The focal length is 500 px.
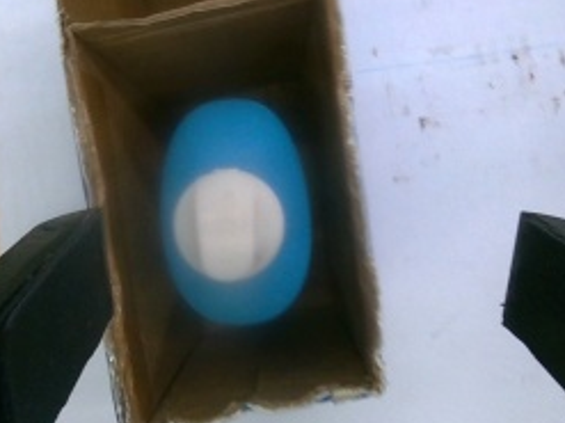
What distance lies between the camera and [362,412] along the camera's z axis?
34.3 centimetres

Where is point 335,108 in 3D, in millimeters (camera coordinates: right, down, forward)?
(20, -39, 190)

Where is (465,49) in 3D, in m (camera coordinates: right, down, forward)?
(0.124, -0.110, 0.340)

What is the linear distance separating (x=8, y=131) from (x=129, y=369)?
0.248 m

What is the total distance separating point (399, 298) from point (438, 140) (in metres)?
0.110

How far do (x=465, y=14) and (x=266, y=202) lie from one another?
0.269 m

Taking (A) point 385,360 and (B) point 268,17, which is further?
(A) point 385,360

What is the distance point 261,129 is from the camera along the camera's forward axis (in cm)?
17.4

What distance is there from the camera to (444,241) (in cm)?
34.1

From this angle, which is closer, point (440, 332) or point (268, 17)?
point (268, 17)

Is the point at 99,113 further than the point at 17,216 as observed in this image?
No

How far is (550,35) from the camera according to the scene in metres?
0.340

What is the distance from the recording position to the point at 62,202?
1.127 ft

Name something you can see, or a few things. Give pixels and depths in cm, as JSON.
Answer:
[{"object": "bottle", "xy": [236, 227], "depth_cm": 13.8}]

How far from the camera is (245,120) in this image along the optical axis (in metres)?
0.176

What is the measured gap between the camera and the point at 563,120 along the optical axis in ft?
1.116

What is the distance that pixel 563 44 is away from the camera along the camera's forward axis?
0.340 m

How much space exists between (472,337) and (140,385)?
0.240m
